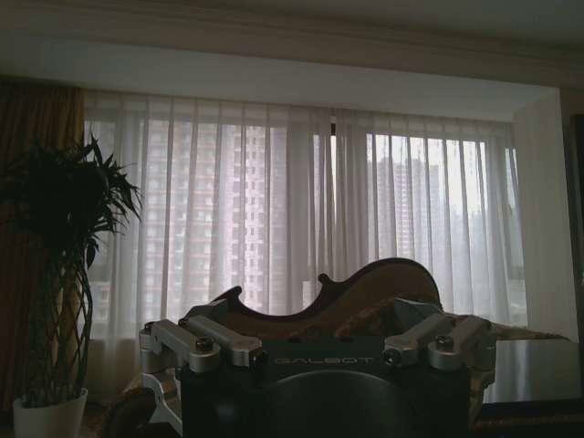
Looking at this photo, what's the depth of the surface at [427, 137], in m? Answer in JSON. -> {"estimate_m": 3.169}
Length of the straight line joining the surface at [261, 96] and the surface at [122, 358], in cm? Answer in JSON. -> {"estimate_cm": 215.4}
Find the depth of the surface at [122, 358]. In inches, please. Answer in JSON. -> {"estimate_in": 101.6}
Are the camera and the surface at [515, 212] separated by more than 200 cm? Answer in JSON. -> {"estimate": true}
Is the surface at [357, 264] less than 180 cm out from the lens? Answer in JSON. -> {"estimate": false}
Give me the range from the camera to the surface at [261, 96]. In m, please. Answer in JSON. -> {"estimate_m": 2.635}
